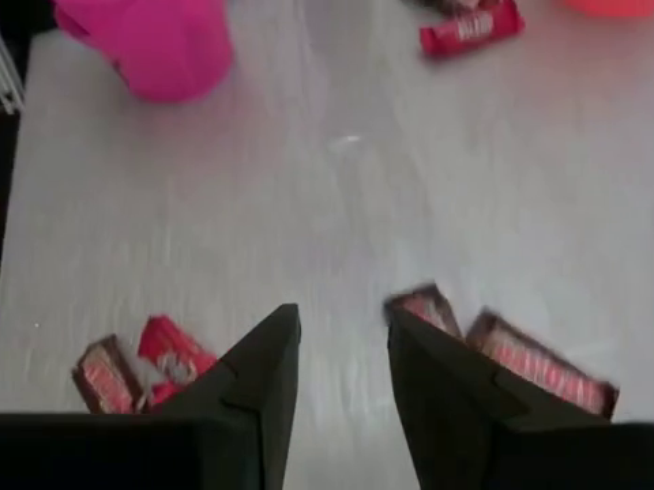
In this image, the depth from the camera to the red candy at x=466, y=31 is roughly 15.3 inches.
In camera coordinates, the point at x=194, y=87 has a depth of 15.9 inches.
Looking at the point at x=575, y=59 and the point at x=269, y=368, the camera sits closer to the point at x=269, y=368.
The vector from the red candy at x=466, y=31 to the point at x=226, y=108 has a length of 8.8 inches.
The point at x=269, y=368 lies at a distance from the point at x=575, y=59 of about 16.6 inches.
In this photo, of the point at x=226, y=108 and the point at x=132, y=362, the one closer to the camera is the point at x=132, y=362.
